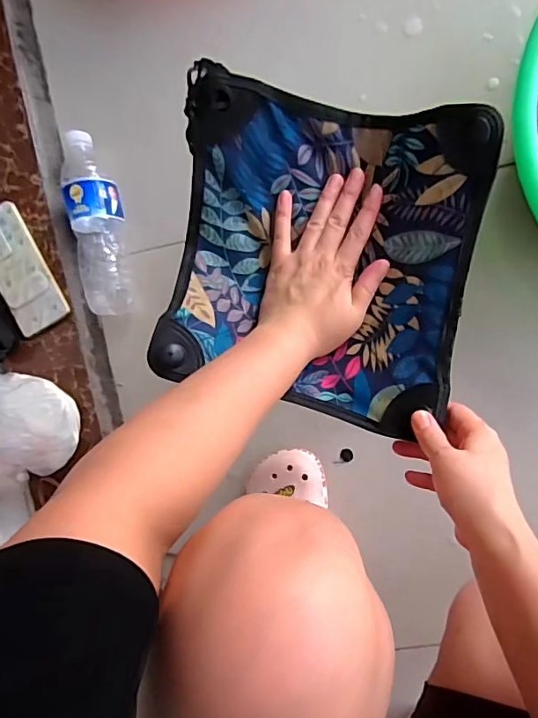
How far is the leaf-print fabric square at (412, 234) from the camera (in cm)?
44.6
